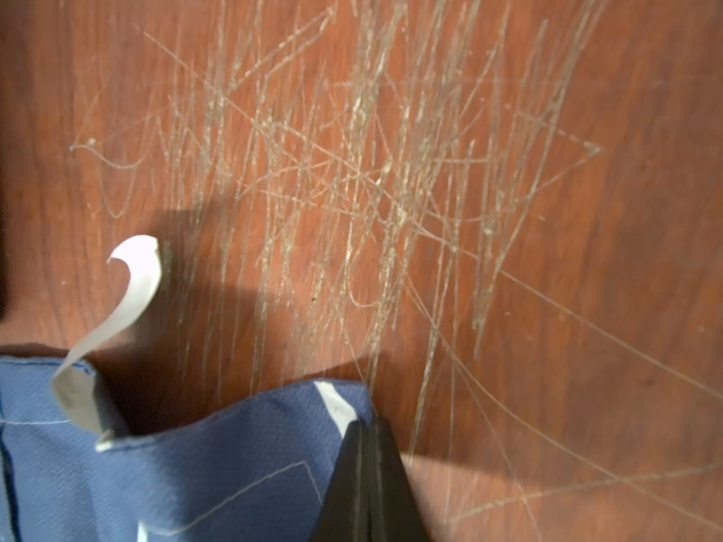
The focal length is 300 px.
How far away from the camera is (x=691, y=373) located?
78mm

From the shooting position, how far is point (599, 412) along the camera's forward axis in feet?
0.277

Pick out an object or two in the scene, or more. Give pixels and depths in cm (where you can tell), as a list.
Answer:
- curled white care tag (133, 290): 11.2 cm
- pillowcase (232, 469)

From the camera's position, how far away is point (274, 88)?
0.091m

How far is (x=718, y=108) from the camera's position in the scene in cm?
6.9

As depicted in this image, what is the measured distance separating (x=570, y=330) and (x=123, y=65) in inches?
6.20

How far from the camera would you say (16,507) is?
0.136 metres

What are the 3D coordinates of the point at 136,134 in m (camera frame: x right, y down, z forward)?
(-0.075, -0.043, 0.104)

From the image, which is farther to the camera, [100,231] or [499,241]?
[100,231]

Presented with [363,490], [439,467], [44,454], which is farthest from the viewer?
[44,454]

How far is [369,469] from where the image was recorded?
7.4 centimetres

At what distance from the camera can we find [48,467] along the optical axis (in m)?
0.130

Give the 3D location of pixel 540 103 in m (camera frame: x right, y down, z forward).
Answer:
(0.047, -0.041, 0.077)

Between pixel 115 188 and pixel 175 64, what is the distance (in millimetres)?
45

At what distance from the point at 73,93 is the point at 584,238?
0.168 metres

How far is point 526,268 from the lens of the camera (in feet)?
0.273

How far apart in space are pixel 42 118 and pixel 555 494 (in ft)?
0.678

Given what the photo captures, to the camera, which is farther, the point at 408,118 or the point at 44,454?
the point at 44,454
